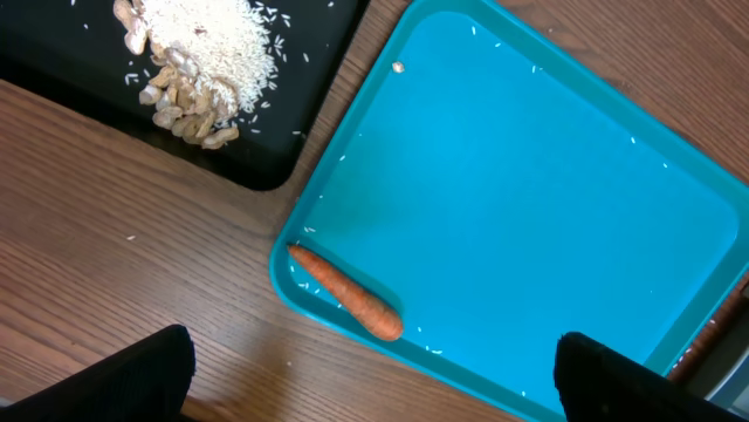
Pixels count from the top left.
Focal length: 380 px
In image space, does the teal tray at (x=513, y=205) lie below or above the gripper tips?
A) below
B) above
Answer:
B) above
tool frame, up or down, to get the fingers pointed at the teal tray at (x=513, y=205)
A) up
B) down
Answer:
B) down
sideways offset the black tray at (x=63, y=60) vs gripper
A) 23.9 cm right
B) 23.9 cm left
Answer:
B) 23.9 cm left
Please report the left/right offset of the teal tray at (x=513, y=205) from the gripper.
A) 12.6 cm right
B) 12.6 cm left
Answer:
A) 12.6 cm right
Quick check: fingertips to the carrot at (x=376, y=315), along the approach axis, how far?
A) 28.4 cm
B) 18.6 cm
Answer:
B) 18.6 cm
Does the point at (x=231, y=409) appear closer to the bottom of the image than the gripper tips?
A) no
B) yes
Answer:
B) yes
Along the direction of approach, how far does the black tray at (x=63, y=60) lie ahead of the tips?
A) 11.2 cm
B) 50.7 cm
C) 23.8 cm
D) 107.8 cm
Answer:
C) 23.8 cm
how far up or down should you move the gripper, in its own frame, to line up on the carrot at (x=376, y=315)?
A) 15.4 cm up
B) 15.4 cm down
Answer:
B) 15.4 cm down
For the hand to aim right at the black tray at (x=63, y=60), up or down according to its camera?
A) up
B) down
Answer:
A) up
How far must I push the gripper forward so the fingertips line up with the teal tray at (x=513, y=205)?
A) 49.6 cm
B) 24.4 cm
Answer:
B) 24.4 cm
